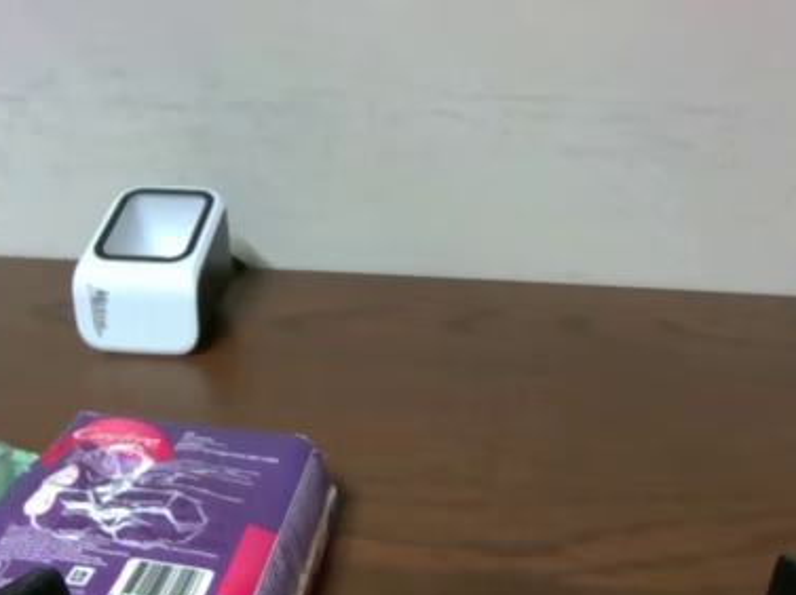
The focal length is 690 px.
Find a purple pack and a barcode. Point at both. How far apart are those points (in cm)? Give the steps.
Purple pack: pixel (176, 513), depth ≈ 26.2 cm
Barcode: pixel (157, 583), depth ≈ 23.5 cm
Offset in the image plane ≈ 1.9 cm
Depth offset = 26.2 - 23.5 = 2.7 cm
Distance = √(offset in the image plane² + depth offset²) = √(1.9² + 2.7²) = 3.3 cm
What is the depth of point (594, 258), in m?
0.570
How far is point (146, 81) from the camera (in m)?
0.531
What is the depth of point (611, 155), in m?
0.526
